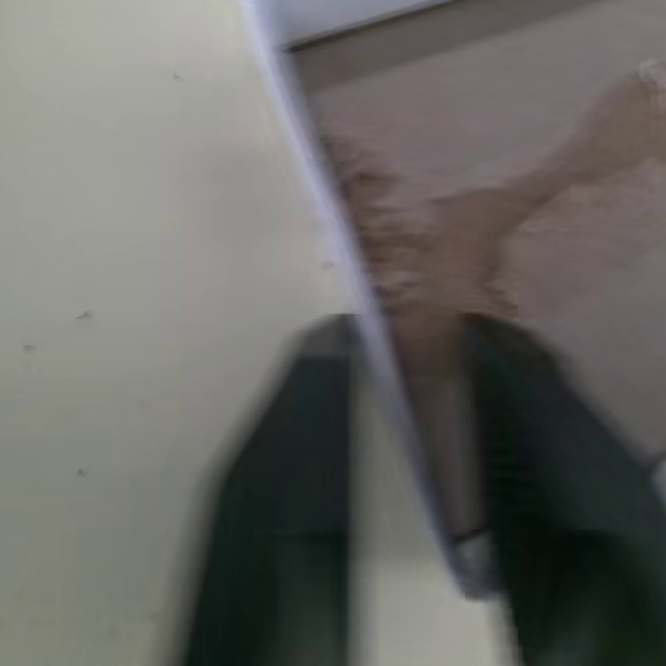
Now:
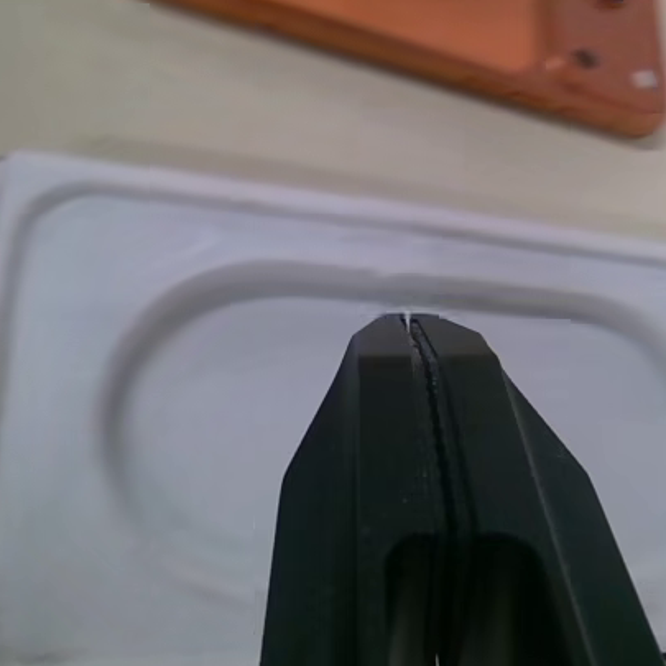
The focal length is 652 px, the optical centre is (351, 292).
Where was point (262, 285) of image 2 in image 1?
out of view
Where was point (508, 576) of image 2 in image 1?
on the gripper
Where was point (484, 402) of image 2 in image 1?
on the gripper
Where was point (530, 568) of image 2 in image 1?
on the gripper
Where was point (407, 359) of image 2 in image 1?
on the gripper
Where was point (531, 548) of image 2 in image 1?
on the gripper
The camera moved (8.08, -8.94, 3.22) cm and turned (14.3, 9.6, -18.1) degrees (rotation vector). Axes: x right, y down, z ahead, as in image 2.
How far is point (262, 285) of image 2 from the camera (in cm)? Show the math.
Same point in image 1: out of view, so can't triangulate
Depth by eye: about 12.5 cm
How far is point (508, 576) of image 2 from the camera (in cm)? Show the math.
Same point in image 1: it moves with the camera, so can't triangulate
Depth by eye: about 5.8 cm
